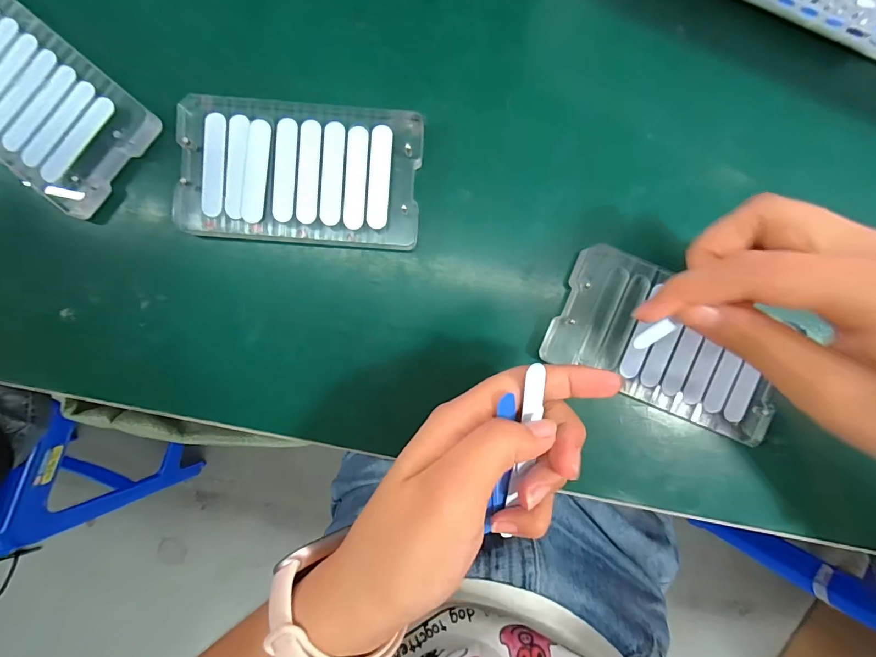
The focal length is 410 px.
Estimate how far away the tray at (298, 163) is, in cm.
20.9
